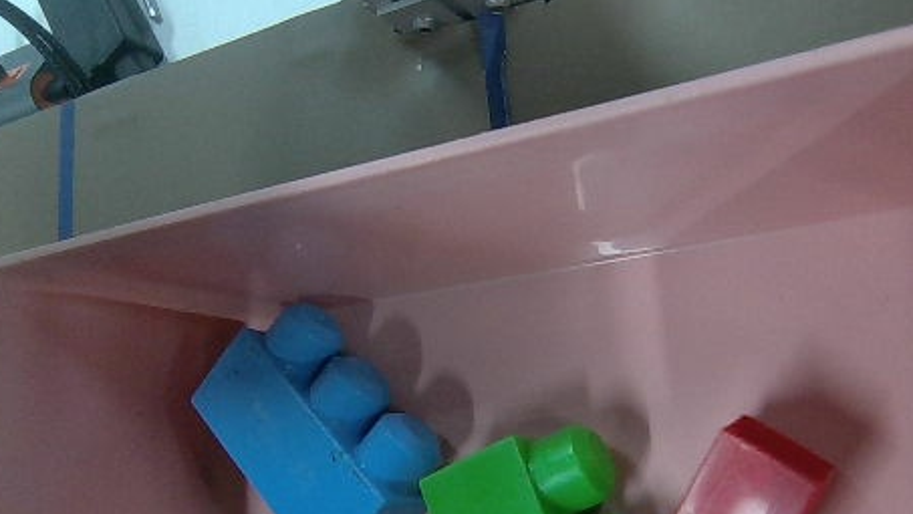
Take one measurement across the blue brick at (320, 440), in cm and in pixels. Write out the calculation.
Real span ~ 6.1 cm
Edge pixels: (261, 493), (386, 383)
Span in the image = sqrt((386 - 261)**2 + (493 - 383)**2) = 167 px
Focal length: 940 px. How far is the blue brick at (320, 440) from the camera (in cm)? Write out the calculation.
Distance from the camera = focal length * real span / span in the image = 940 * 6.1 / 167 = 34.3 cm
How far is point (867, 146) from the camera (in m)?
0.238
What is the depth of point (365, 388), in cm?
34.2
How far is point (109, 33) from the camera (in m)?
0.536
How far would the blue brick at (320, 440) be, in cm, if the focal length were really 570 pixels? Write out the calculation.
Distance from the camera = focal length * real span / span in the image = 570 * 6.1 / 167 = 20.8 cm
